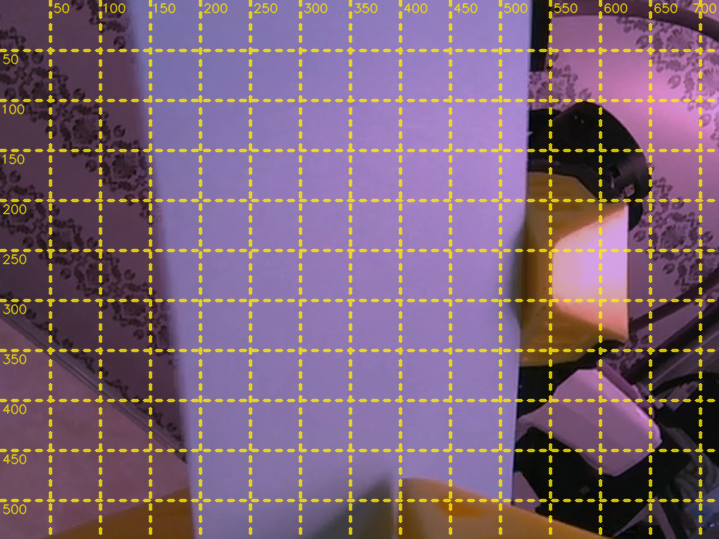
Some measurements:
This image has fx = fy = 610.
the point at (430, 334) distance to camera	9.8 cm
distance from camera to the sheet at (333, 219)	7.6 cm
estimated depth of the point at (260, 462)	6.9 cm
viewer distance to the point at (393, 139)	8.5 cm
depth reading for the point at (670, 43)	69.0 cm
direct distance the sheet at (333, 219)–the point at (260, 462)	3.1 cm
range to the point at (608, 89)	69.9 cm
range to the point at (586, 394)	41.1 cm
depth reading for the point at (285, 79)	6.8 cm
